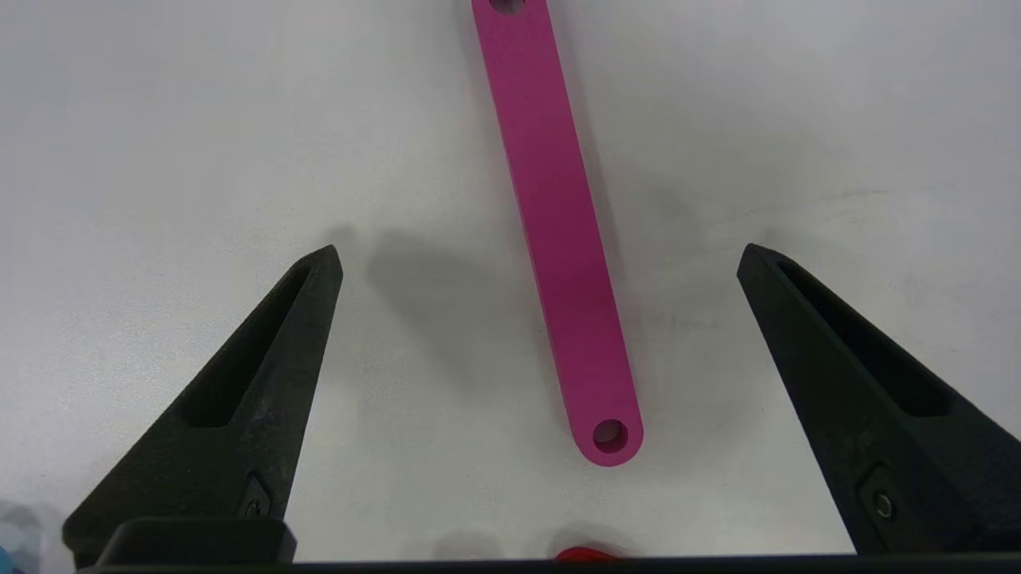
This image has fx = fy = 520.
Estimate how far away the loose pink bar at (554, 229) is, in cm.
13.0
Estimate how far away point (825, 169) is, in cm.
13.6
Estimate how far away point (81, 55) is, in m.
0.134
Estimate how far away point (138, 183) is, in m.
0.136
